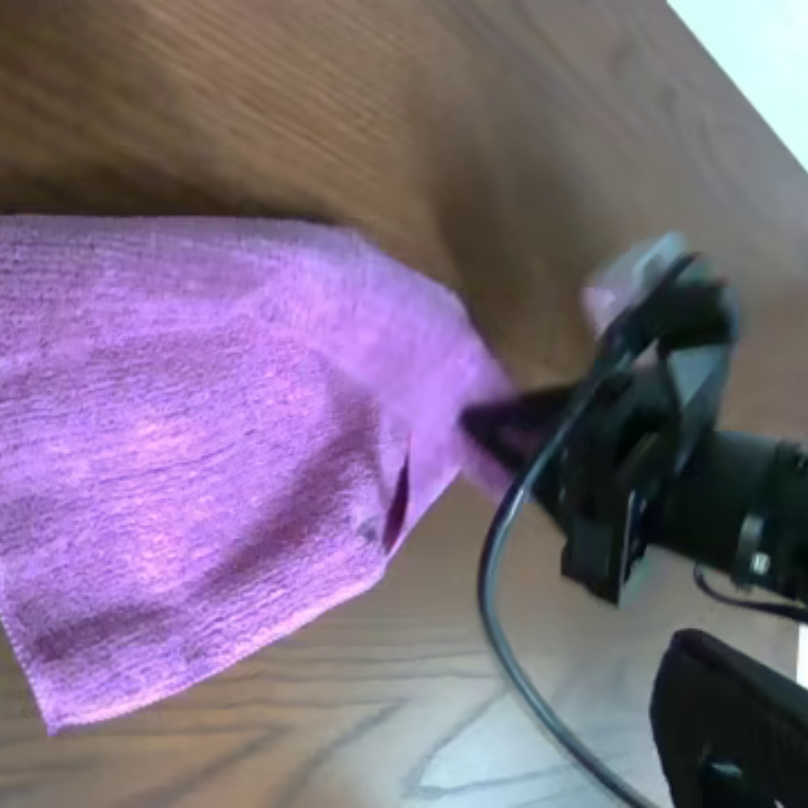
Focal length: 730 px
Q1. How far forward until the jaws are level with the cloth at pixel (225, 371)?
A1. 20 centimeters

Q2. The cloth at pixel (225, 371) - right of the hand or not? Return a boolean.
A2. False

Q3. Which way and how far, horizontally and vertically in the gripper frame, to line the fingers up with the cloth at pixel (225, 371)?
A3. 4 centimeters left, 5 centimeters down

